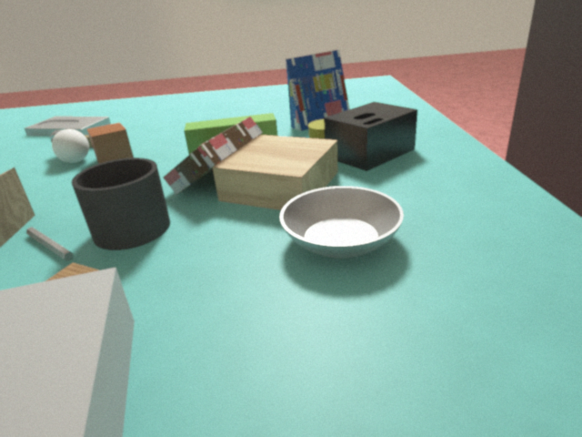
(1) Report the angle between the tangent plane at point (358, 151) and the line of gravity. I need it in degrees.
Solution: 0
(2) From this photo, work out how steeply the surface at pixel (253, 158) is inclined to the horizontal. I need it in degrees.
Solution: 0
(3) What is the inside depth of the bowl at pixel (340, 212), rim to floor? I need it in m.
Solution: 0.023
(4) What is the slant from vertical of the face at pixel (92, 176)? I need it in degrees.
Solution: 0
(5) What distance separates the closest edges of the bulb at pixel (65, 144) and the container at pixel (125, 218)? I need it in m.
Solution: 0.192
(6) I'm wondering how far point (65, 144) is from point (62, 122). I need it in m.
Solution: 0.230
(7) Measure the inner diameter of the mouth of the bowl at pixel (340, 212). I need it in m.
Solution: 0.096
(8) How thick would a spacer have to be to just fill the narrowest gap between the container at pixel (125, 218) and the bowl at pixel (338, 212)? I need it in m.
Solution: 0.113
